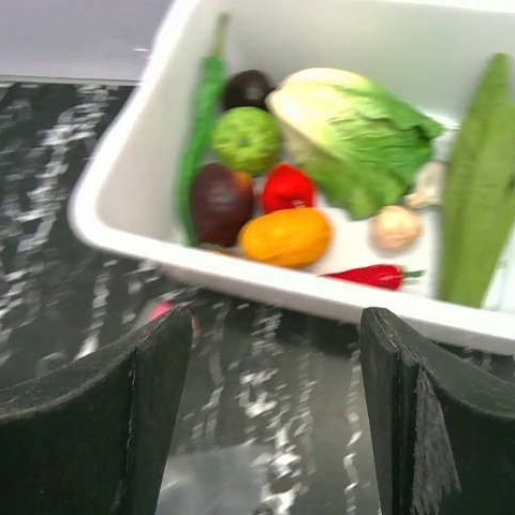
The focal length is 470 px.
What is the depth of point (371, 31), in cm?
46.1
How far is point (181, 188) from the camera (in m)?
0.491
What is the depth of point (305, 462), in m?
0.414
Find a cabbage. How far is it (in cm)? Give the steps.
Position in the image: (357, 134)
Edges: (274, 91), (412, 181)
Span in pixels = √((412 - 274)² + (181 - 91)²) = 165 px
Actual span ≈ 16.9 cm
Distance = focal length · actual span / span in pixels = 470 · 16.9 / 165 = 48.1 cm
